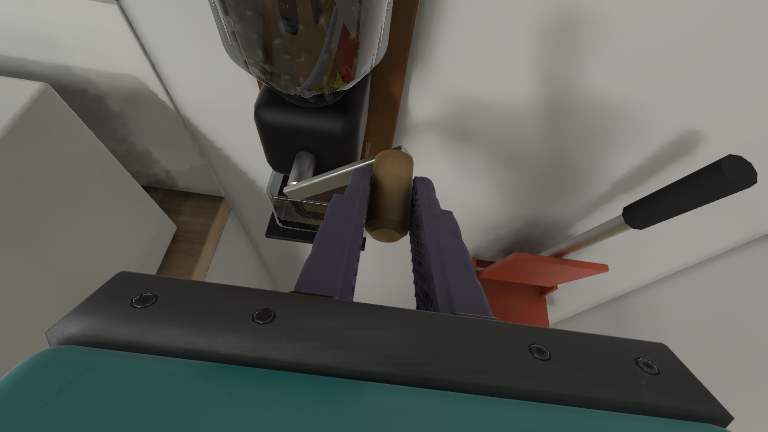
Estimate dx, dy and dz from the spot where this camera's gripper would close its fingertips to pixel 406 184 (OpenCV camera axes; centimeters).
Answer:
(0.9, -0.2, -1.7)

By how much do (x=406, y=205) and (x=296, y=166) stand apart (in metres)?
0.11

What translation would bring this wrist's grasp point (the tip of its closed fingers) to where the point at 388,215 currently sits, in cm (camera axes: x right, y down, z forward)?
(-0.1, 1.5, -3.1)

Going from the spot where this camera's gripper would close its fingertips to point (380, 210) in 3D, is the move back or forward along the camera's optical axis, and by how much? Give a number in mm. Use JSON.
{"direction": "back", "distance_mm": 29}

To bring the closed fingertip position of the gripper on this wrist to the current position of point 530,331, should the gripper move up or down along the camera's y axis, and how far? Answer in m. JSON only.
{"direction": "down", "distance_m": 0.042}

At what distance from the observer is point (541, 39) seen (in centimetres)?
28.3

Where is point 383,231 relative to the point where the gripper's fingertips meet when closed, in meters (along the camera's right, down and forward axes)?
(-0.004, 0.023, -0.028)

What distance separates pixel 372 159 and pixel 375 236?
2.05 inches

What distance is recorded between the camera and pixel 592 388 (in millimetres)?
67

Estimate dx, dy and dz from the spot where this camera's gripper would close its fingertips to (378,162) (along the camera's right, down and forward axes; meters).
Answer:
(-0.007, -0.016, -0.009)

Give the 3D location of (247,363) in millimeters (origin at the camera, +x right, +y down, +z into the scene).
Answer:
(-25, 26, 62)

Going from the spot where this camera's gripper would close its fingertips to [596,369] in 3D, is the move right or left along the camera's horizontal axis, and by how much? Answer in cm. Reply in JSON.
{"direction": "right", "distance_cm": 4.0}

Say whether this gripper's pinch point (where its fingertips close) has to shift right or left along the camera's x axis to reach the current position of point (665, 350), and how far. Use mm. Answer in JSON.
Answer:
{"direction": "right", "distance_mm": 62}

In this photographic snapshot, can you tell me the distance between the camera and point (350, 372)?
0.06m

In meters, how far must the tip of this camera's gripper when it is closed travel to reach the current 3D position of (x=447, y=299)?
0.11

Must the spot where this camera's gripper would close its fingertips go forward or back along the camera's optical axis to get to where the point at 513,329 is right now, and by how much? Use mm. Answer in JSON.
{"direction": "back", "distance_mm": 129}

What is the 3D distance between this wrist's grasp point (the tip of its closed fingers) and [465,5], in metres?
0.17

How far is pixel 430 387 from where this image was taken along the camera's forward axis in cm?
6.4

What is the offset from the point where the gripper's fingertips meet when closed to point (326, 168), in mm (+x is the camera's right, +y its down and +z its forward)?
(-51, -24, 74)
